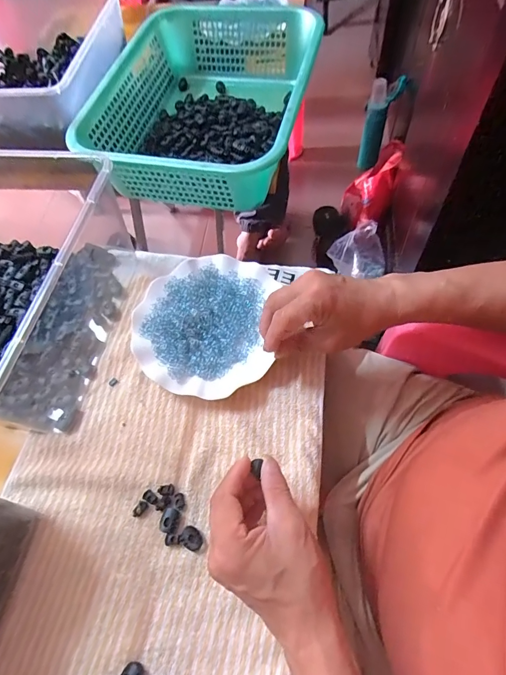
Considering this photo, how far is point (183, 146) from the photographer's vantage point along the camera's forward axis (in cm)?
60.5

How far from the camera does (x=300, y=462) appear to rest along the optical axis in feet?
1.218

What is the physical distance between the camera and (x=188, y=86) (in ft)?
2.310

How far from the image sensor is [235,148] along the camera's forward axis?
0.582 metres

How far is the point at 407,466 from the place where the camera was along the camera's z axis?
36.4 centimetres

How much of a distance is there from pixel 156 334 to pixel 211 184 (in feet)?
0.717

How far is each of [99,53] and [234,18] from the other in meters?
0.227

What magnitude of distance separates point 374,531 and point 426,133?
4.111 ft

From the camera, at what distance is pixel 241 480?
0.297m

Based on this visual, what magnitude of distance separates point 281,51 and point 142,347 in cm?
57.7

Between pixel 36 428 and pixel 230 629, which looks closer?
pixel 230 629

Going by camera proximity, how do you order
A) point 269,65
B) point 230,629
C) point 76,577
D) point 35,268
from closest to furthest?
point 230,629, point 76,577, point 35,268, point 269,65

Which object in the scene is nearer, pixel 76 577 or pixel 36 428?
pixel 76 577

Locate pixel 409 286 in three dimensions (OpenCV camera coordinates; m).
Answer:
(0.151, -0.048, 0.361)

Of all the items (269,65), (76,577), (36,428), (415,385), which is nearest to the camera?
(76,577)

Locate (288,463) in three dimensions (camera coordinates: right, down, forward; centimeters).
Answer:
(3.5, 12.8, 37.3)

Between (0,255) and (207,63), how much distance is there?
49.8cm

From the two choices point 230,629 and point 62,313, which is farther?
point 62,313

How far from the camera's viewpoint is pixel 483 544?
248 millimetres

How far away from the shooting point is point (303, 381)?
0.414m

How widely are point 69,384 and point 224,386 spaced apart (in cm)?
18.5

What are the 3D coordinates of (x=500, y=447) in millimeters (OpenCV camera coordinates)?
(184, 82, 275)

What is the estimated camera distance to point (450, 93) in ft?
3.482
